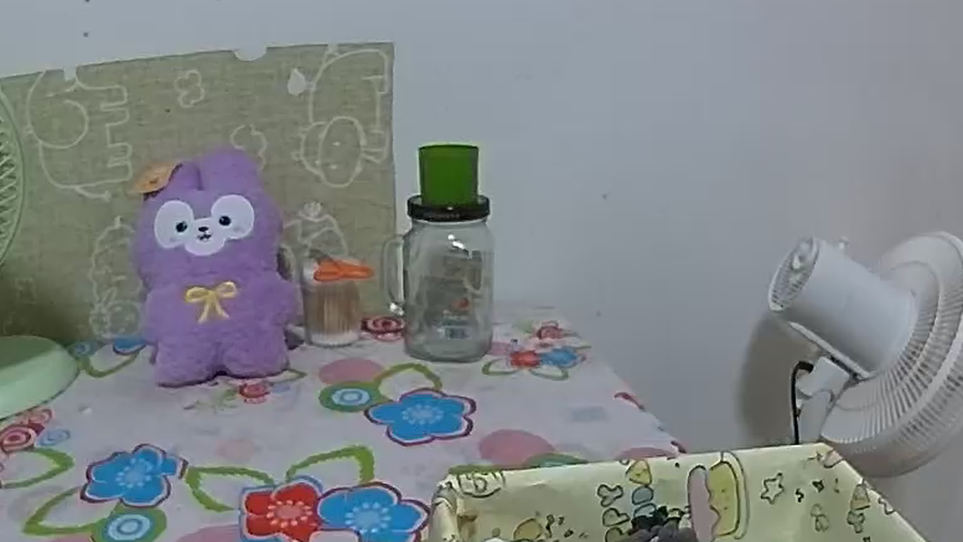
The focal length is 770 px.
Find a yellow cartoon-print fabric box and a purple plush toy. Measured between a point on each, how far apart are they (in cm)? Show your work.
Yellow cartoon-print fabric box: pixel (788, 520), depth ≈ 33.1 cm
Purple plush toy: pixel (210, 228), depth ≈ 65.4 cm
Gap across the image ≈ 40.4 cm
Depth gap = 65.4 - 33.1 = 32.3 cm
Straight-line distance = √(gap across the image² + depth gap²) = √(40.4² + 32.3²) = 51.7 cm
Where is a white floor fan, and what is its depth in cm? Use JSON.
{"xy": [905, 335], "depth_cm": 67.7}
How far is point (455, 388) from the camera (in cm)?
63.0
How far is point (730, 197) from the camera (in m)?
0.804
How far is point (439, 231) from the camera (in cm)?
64.1
